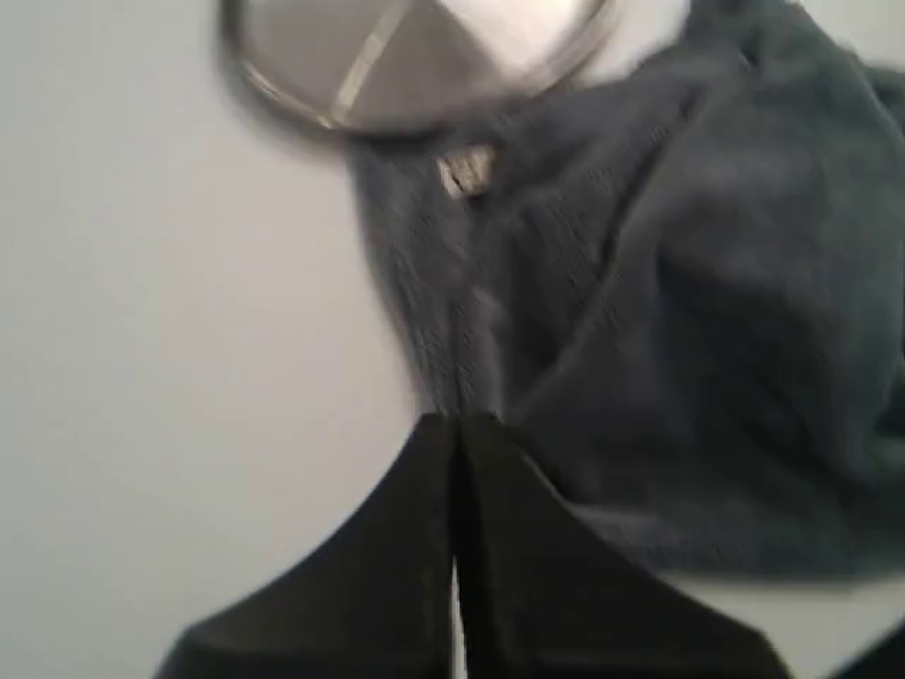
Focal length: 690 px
* **vertical aim offset for the plate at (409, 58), gripper frame:** 0.065 metres up.
* **range to the towel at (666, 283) from gripper tips:** 0.199 metres.
* **the plate ahead of fingertips along the gripper's axis:** 0.356 metres.
* **left or right from the fingertips to the plate:** Left.
